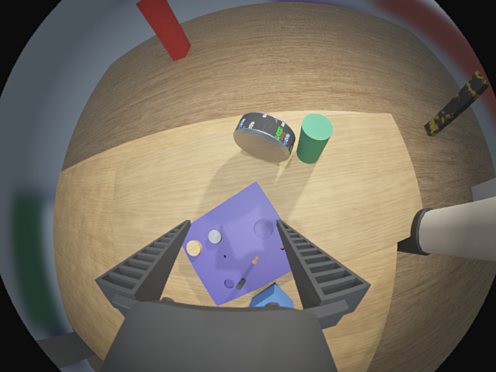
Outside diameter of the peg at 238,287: 0.8 cm
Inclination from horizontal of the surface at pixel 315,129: 0 degrees
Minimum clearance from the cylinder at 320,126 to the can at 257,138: 0.5 cm
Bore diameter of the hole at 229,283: 1.6 cm
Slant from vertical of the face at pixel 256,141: 0 degrees
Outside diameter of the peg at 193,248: 2.3 cm
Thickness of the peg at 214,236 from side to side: 1.9 cm
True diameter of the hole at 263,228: 2.8 cm
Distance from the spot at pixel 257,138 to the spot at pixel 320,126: 7.9 cm
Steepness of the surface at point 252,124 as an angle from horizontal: 12 degrees
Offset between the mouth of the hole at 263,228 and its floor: 0.5 cm
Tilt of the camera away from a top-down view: 17 degrees
